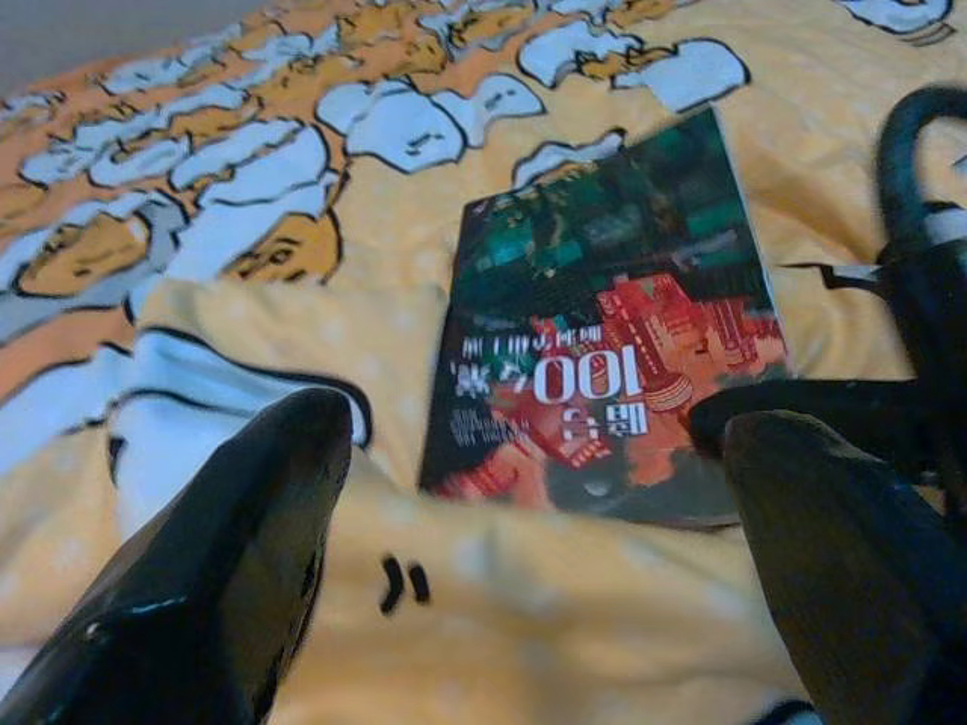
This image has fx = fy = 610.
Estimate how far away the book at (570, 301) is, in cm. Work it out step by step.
True span: about 15.1 cm
Endpoints: (451, 286), (778, 327)
Apparent span = sqrt((778 - 451)^2 + (327 - 286)^2) = 330 px
Distance = focal length * true span / apparent span = 610 * 15.1 / 330 = 27.9 cm
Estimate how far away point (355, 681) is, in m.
0.183
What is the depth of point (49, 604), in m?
0.226
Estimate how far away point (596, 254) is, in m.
0.288
